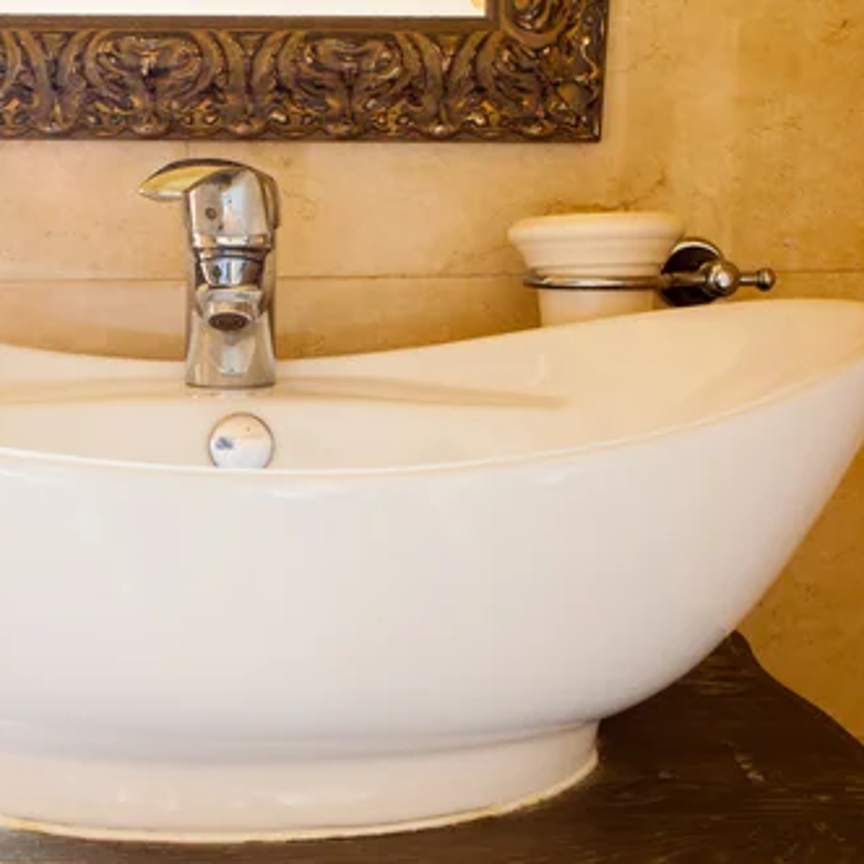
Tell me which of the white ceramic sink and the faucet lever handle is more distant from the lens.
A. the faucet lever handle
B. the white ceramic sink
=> A
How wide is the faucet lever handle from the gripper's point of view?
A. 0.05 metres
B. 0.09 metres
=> A
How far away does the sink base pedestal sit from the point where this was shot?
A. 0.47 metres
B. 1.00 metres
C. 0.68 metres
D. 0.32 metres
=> C
